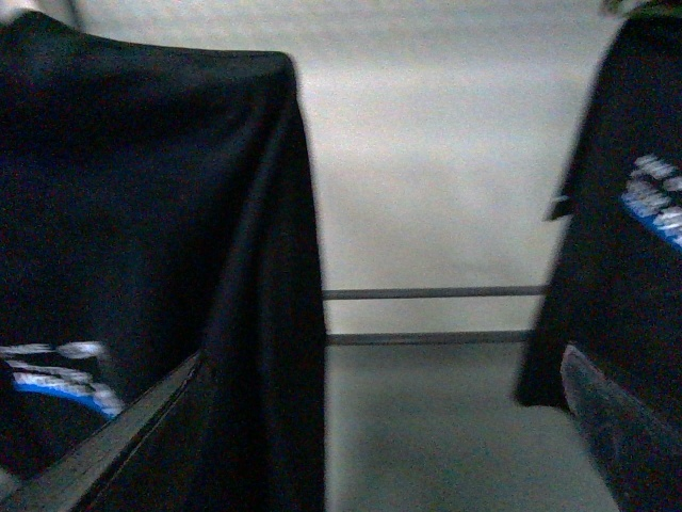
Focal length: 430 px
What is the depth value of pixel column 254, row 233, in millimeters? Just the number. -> 174
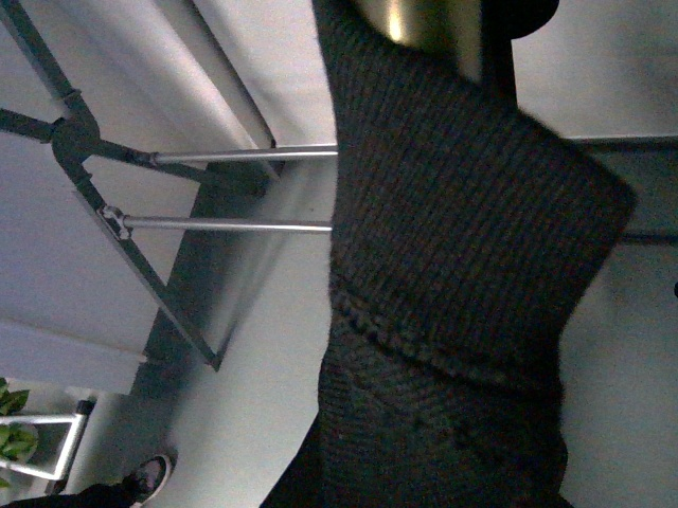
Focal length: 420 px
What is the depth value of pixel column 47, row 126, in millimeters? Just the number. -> 764
